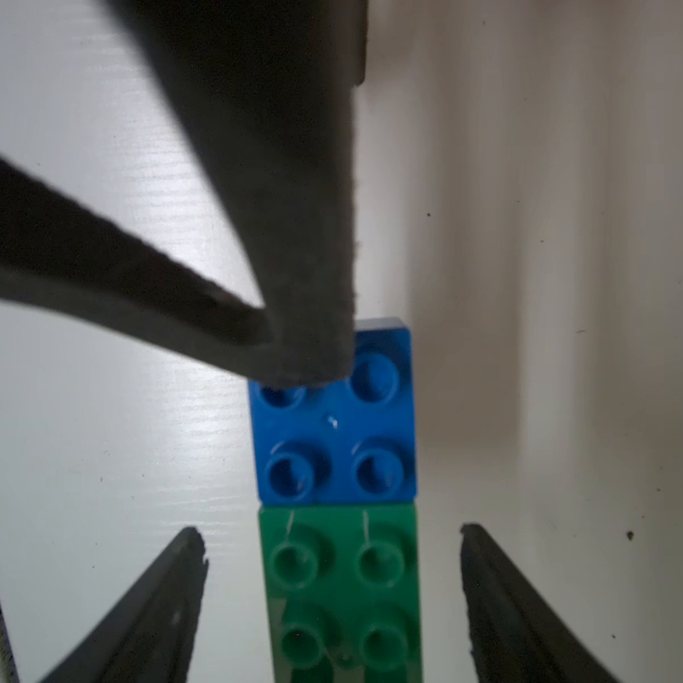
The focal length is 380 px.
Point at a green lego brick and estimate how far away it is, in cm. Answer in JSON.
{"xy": [338, 553], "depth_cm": 8.3}
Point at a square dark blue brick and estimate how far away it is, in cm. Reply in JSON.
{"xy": [335, 439], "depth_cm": 8.0}
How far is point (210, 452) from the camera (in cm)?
17.9
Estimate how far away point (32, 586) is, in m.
0.20
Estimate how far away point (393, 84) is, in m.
0.15
